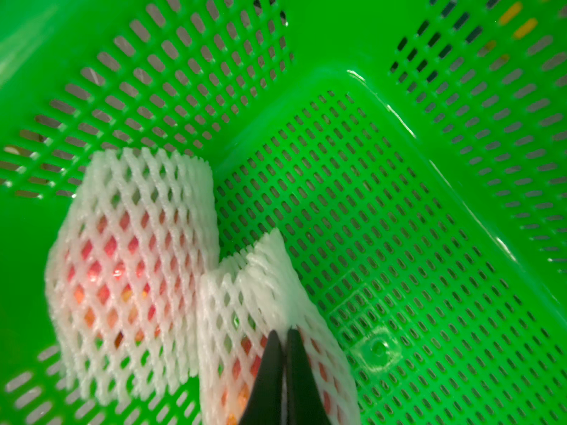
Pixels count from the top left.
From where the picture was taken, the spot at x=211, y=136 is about 140 mm away.
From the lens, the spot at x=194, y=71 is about 104 mm away.
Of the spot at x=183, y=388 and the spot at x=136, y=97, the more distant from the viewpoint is the spot at x=183, y=388.
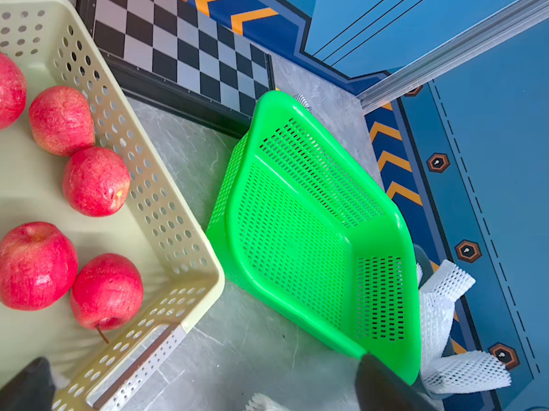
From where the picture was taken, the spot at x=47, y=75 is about 286 mm away.
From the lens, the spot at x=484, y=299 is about 771 mm away.
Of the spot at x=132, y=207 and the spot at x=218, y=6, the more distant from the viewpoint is the spot at x=218, y=6.
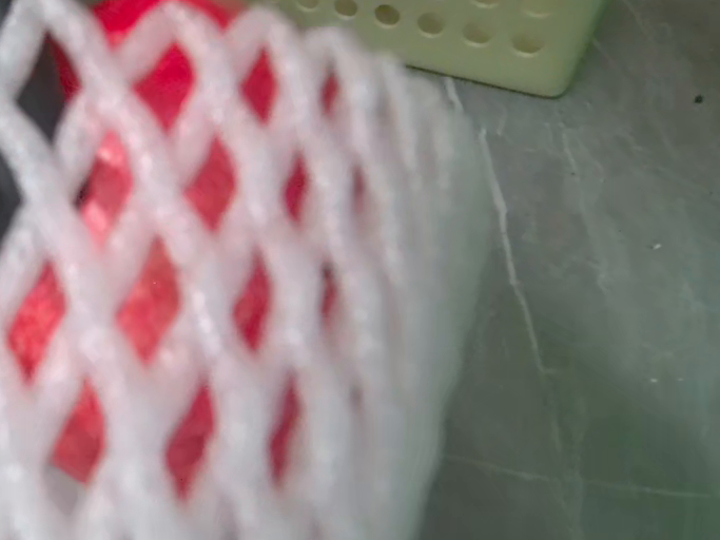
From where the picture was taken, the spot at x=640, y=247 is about 248 mm away.
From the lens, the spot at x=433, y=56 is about 273 mm away.
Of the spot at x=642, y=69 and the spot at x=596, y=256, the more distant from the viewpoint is the spot at x=642, y=69.
